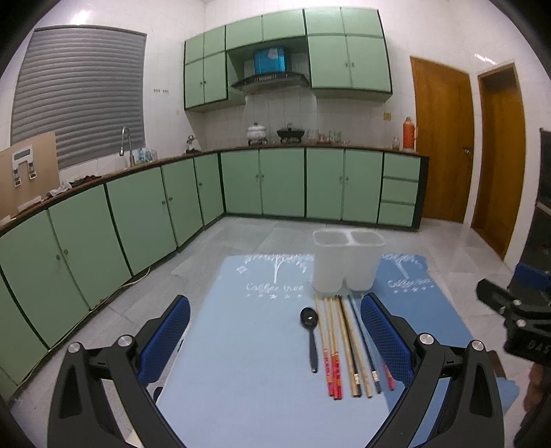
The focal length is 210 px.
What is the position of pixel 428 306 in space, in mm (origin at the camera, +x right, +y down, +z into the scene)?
(341, 161, 361)

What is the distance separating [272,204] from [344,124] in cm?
123.6

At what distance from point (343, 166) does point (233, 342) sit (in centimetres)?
181.4

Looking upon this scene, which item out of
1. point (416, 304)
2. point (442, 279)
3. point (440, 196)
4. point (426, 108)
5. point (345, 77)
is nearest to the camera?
point (416, 304)

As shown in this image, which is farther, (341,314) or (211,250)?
(211,250)

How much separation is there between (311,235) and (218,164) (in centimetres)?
125.8

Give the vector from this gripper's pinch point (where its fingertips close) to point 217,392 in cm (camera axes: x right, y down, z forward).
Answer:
(-8.7, 20.2, 11.3)

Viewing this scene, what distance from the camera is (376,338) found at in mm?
86

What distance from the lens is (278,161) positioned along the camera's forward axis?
1.977 m

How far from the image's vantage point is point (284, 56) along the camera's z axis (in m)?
1.716

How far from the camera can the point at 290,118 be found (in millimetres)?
2234

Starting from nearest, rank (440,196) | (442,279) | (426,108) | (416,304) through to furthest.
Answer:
(416,304)
(442,279)
(426,108)
(440,196)

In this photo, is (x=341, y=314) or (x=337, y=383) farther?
(x=341, y=314)

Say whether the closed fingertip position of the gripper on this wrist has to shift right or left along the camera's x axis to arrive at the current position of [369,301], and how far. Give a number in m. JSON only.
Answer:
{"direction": "right", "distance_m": 0.049}

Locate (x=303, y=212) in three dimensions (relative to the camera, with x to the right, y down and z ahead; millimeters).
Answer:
(279, -224, 2130)

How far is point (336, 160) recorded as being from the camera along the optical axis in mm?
1796

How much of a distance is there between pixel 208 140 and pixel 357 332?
297.5cm

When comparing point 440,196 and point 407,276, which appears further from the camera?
point 440,196

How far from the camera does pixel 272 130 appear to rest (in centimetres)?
235.7

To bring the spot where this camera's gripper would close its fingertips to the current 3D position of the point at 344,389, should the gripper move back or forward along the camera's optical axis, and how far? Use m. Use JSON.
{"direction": "forward", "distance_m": 0.108}

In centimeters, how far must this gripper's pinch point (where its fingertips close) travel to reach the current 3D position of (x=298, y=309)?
30.7

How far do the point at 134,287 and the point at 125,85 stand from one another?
1.864m

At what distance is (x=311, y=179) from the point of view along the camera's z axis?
195.8cm

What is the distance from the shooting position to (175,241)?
1628mm

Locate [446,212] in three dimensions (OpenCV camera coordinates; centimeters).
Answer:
(220.1, -28.9, 205.0)

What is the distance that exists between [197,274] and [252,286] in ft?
3.489

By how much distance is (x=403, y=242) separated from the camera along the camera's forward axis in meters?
1.658
